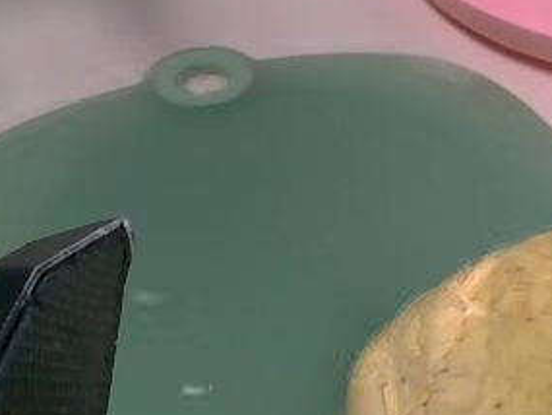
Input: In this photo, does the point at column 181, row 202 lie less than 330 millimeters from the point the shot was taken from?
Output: yes
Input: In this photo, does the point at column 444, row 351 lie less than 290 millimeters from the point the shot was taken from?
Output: yes
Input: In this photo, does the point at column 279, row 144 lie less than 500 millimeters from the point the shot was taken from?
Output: yes
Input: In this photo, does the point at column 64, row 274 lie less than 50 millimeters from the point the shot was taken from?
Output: no
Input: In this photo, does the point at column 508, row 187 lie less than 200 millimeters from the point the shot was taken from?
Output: no
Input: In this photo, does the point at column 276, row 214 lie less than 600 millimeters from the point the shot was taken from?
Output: yes
